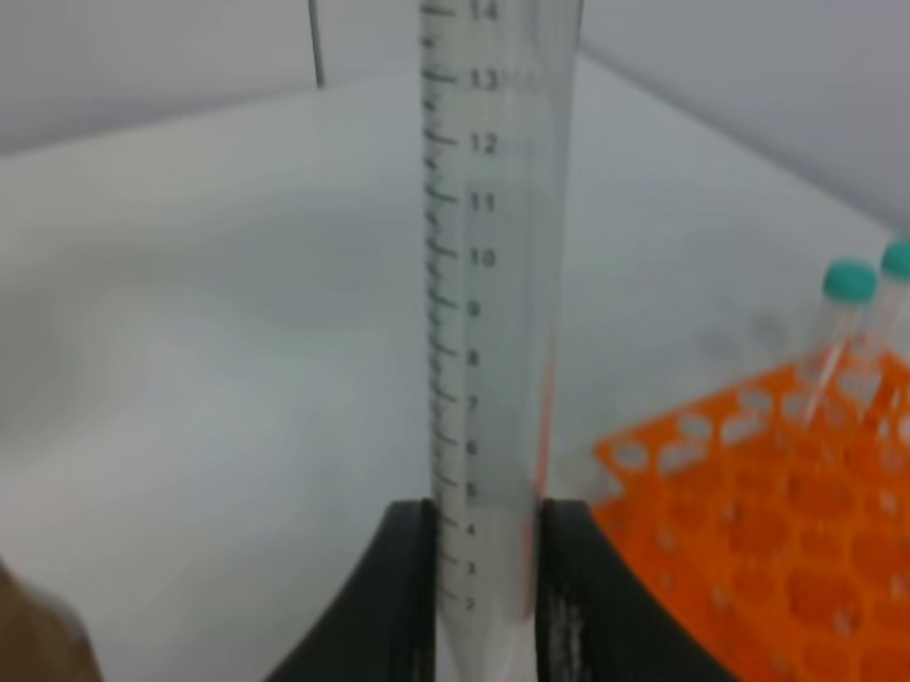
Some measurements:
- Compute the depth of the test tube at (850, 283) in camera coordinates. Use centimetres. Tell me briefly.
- The z-distance from the camera to the test tube at (850, 283) is 36.7 cm.
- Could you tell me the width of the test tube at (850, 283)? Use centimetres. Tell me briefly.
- The physical width of the test tube at (850, 283) comes out to 1.9 cm.
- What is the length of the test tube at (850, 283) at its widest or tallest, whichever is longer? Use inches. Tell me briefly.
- The longest measurement of the test tube at (850, 283) is around 3.1 in.
